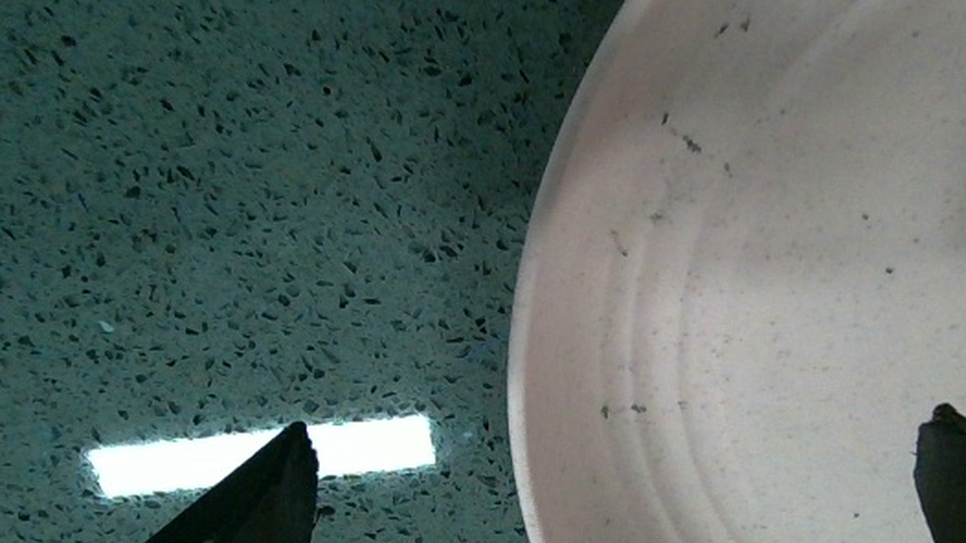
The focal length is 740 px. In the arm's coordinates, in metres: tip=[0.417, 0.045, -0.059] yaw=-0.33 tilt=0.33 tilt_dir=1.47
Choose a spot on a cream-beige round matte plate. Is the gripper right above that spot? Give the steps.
Cream-beige round matte plate: pixel (832, 210)
Going straight down, the gripper lands at: (601, 378)
Error right in the picture: about 0.041 m
Error up in the picture: about 0.030 m
Picture right, in the arm's axes = (cos(yaw), sin(yaw)) = (cos(-0.33), sin(-0.33)) = (0.946, -0.324)
Picture up, in the arm's axes = (-sin(yaw), cos(yaw)) = (0.324, 0.946)
Move = error right * picture right + error up * picture up = 0.041 * (0.946, -0.324) + 0.030 * (0.324, 0.946) = (0.049, 0.015) m
Goal = tip + move = (0.417, 0.045) + (0.049, 0.015) = (0.466, 0.060) m
Distance to move = sqrt(0.049^2 + 0.015^2) = 0.051 m
Lined up (within 0.02 m)? 0.051 >= 0.02, so no
